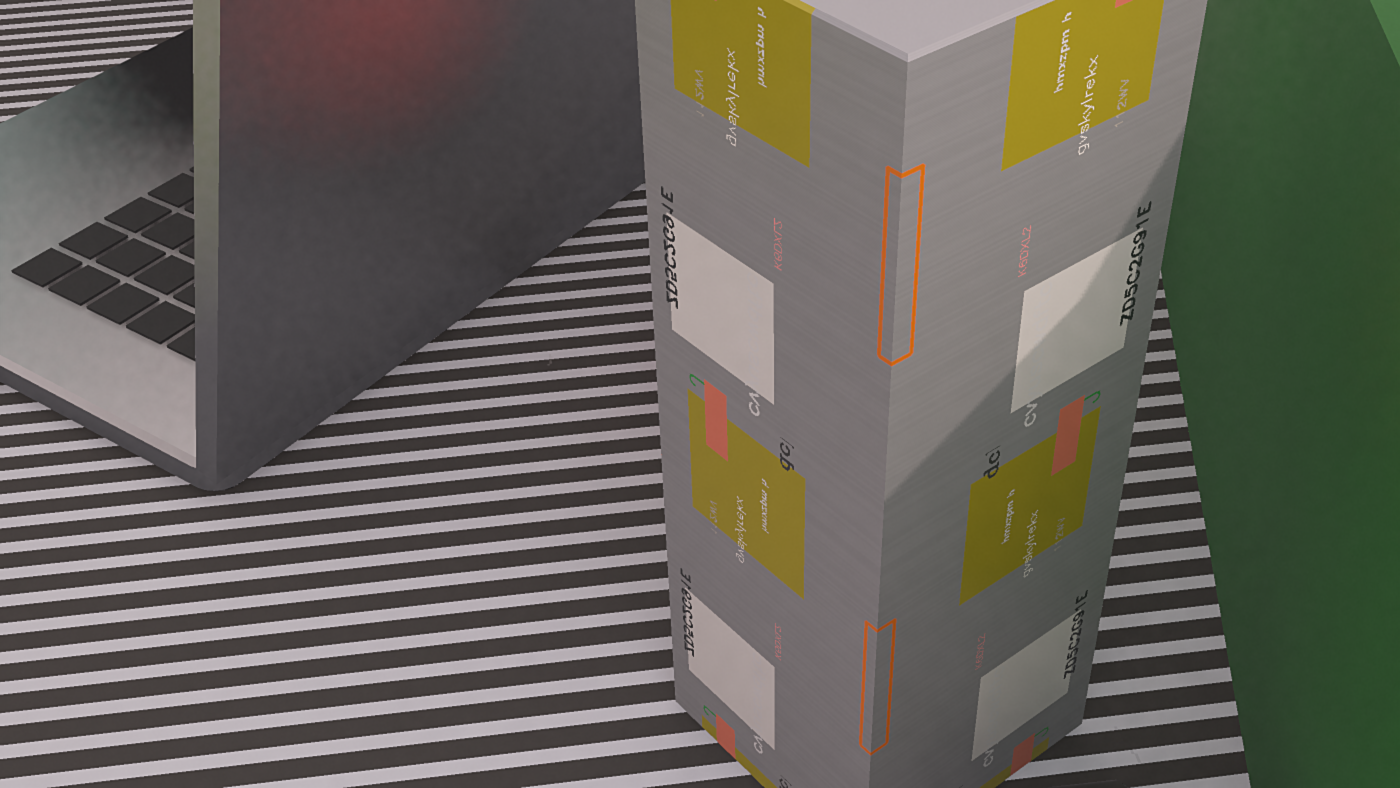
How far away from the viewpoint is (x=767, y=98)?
270 millimetres

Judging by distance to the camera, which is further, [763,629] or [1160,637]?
[1160,637]

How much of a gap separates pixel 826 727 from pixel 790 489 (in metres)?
0.060

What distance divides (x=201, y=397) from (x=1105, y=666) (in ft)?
0.802

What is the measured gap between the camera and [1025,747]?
15.01 inches

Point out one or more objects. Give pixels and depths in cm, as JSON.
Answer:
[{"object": "laptop", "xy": [299, 208], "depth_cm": 41.4}]

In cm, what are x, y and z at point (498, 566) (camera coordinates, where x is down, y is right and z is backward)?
(4.6, -5.4, -44.4)

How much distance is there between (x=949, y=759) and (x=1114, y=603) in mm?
90

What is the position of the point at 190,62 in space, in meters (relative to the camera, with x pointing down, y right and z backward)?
(-0.132, -0.203, -0.657)

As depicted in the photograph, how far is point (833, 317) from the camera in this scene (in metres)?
0.281

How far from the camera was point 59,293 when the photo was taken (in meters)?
0.530

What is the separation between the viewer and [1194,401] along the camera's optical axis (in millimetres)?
473

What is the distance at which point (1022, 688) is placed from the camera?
1.197 ft

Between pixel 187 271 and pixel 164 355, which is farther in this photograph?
pixel 187 271

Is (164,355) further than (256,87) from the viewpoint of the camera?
Yes

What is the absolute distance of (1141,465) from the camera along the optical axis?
46.9 cm

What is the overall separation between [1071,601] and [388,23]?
209mm

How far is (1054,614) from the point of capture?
0.357 metres
